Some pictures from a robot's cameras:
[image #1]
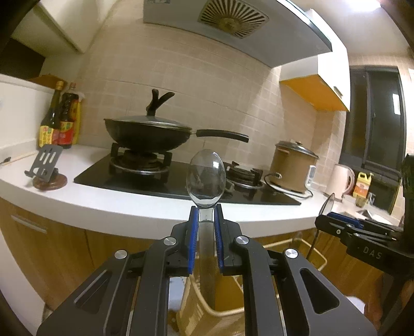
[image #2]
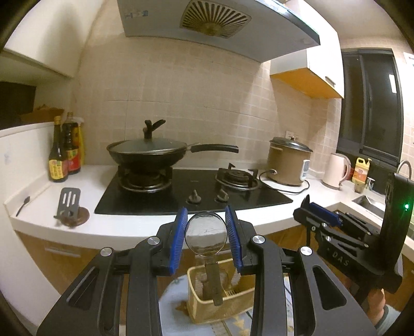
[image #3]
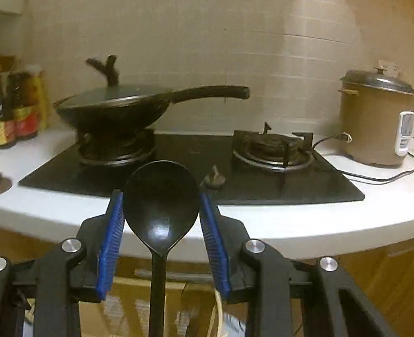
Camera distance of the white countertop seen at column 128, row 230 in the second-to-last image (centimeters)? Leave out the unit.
33.1
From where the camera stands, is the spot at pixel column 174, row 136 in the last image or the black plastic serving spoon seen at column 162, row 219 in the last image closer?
black plastic serving spoon seen at column 162, row 219 in the last image
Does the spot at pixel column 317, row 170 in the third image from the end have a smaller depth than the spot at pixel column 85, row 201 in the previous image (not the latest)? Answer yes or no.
no
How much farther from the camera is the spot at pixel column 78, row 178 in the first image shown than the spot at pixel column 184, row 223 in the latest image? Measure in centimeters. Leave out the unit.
16.1
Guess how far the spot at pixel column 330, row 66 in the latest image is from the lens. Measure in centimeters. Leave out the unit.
82.5
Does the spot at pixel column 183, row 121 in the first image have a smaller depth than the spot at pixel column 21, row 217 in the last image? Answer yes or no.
no
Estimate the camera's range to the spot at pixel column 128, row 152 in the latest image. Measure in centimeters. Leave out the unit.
60.6
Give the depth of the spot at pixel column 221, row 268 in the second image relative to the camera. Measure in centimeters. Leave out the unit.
25.5
